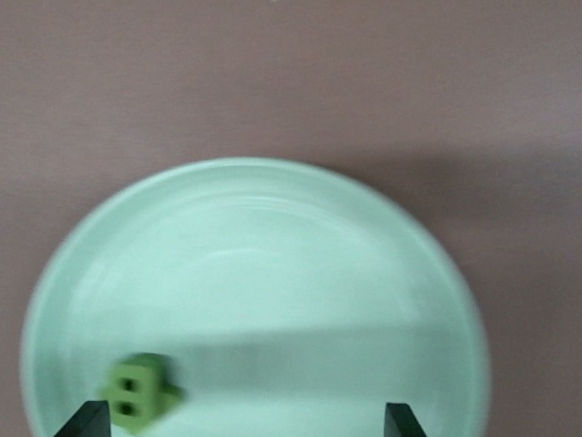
> If an object sitting exactly at the photo's centre swapped places with the green letter, which way would the green letter move, left or right?
right
> Would a gripper entering from the right border of the photo reach the green plate at pixel column 417, row 270 sooner than one entering from the left border?
yes
